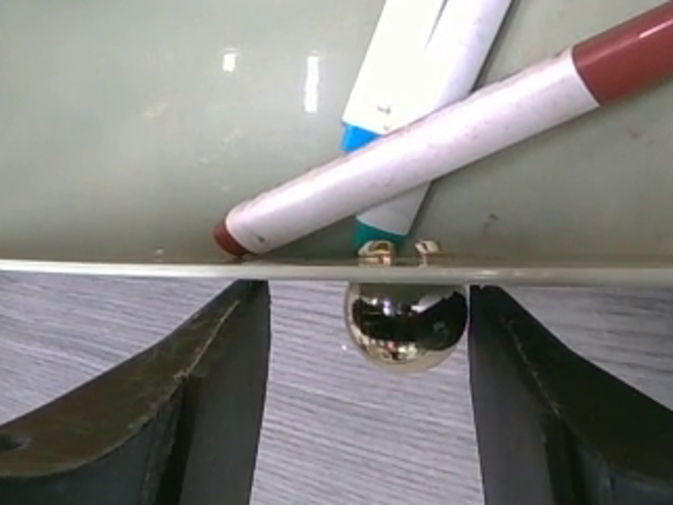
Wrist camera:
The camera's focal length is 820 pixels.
How much distance separates the camera from point x=240, y=126? 20.8 cm
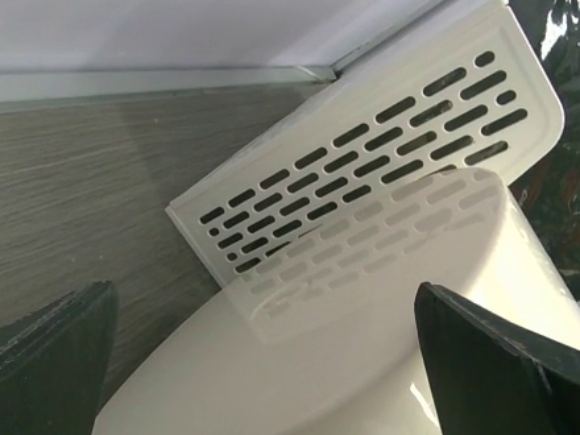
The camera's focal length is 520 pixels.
How much distance separates the camera from point x=407, y=214? 26.9 cm
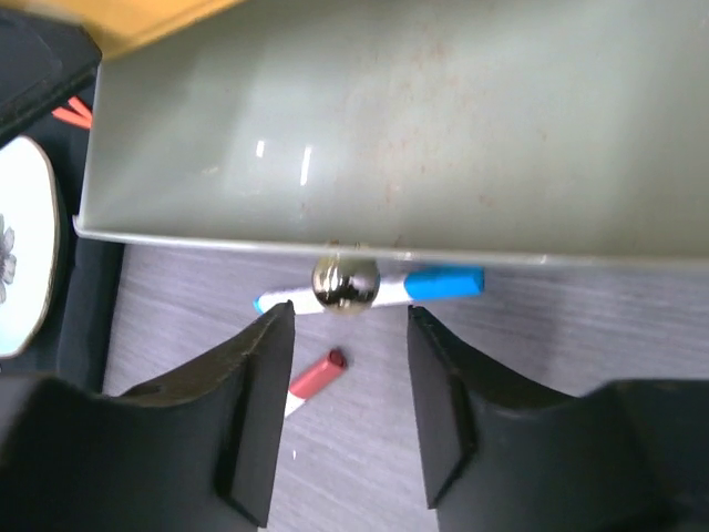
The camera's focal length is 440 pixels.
How much distance separates the camera from point x=489, y=140? 15.5 cm
